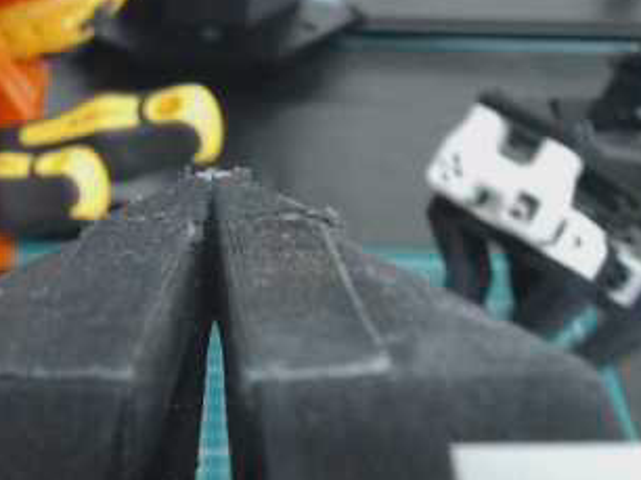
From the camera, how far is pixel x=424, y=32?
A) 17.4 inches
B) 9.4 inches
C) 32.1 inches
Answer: C
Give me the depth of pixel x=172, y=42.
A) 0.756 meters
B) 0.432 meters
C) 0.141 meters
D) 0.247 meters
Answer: A
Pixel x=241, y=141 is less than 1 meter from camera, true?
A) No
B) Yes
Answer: B
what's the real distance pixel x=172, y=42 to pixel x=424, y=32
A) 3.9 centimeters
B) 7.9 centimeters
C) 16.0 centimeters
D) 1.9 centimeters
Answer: C
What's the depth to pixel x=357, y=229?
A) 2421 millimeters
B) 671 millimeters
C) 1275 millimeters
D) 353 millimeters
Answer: B
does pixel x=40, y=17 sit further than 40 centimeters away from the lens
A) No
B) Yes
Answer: B
